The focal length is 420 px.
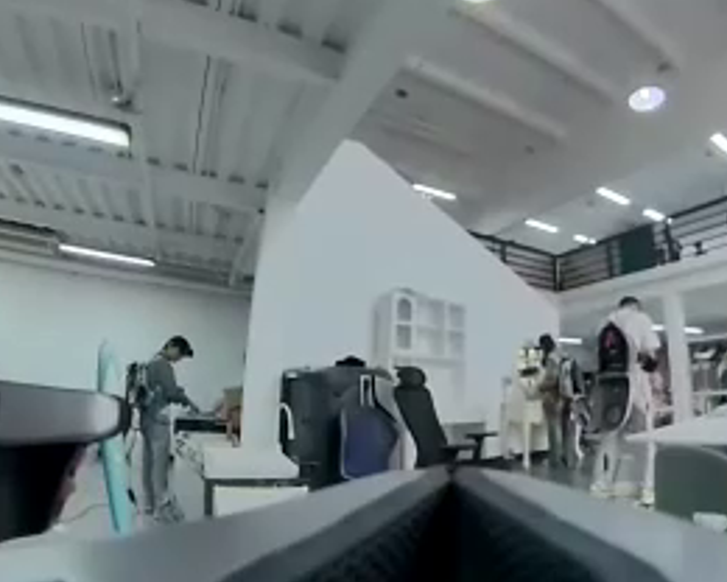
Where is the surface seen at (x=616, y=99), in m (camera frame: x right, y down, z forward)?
(4.491, -3.507, 6.216)

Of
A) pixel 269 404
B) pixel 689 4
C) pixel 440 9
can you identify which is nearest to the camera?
pixel 440 9

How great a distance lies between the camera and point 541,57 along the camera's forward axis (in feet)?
18.80

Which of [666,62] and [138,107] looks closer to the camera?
[138,107]

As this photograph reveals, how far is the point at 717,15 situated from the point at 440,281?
5760 mm

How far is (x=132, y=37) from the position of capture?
174.8cm

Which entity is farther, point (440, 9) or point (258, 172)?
point (258, 172)

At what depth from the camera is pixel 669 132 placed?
214.72 inches

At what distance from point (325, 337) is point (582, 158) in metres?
6.21

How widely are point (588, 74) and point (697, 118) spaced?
2.00m

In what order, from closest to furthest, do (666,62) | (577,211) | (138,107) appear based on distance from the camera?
(138,107) → (666,62) → (577,211)

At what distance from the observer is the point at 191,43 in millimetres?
1821

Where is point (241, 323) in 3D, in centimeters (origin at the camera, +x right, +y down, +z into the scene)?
(-168.1, 44.8, 588.9)

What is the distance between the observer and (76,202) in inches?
178.76

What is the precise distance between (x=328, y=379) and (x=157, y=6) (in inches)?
93.14

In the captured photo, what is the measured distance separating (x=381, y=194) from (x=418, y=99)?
3.29 metres

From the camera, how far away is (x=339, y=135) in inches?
94.61

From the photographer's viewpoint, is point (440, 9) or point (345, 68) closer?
point (440, 9)

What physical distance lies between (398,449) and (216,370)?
11.793 feet

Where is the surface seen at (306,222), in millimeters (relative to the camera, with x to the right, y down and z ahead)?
(-566, -657, 4100)

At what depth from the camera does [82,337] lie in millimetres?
5137

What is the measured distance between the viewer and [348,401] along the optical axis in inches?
110.65

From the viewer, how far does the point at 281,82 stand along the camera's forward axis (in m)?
2.34
